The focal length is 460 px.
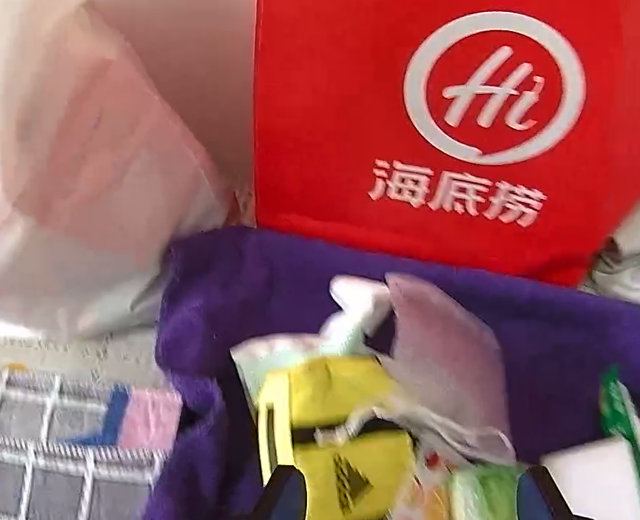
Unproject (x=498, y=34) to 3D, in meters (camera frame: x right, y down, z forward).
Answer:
(0.071, -0.104, 0.174)

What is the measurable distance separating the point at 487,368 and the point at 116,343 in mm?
229

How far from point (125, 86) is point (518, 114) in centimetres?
18.7

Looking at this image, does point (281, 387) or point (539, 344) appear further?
point (539, 344)

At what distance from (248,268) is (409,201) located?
10.0 cm

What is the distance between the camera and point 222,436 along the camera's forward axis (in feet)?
0.656

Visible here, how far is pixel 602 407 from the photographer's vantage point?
229 mm

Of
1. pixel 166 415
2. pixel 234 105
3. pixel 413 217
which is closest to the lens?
pixel 166 415

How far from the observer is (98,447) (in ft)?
0.723

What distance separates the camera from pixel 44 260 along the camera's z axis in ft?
0.613

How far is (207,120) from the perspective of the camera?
0.323 meters

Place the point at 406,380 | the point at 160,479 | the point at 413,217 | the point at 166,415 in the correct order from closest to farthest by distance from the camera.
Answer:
the point at 160,479 < the point at 406,380 < the point at 166,415 < the point at 413,217

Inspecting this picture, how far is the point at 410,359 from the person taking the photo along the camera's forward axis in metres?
0.217

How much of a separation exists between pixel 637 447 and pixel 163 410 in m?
0.269

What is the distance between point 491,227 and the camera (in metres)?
0.257

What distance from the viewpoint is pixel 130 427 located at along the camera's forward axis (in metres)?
0.230

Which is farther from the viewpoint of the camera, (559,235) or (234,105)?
(234,105)

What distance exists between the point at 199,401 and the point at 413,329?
0.114m

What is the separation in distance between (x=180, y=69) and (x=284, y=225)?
0.147 meters

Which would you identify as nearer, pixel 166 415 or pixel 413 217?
pixel 166 415

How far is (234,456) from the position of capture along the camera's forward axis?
209 mm

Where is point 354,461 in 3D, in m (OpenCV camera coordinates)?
(0.014, 0.090, 0.190)

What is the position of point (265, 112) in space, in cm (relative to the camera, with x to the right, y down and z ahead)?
(-3.0, -7.6, 22.5)
